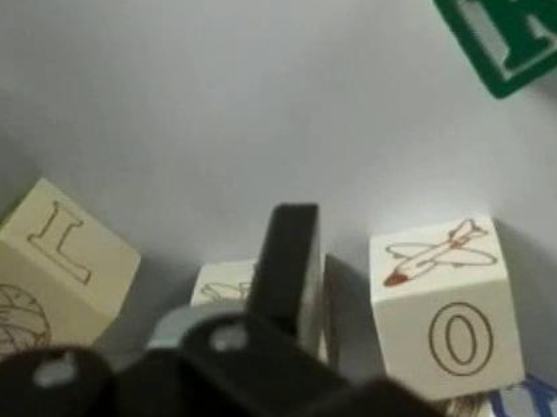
What distance is pixel (x=476, y=221) from the camera at?
about 236 mm

is the camera less than 390 mm away from pixel (x=367, y=218)
True or false?
true

For this image, determine the depth of pixel (x=283, y=85).
about 228 mm

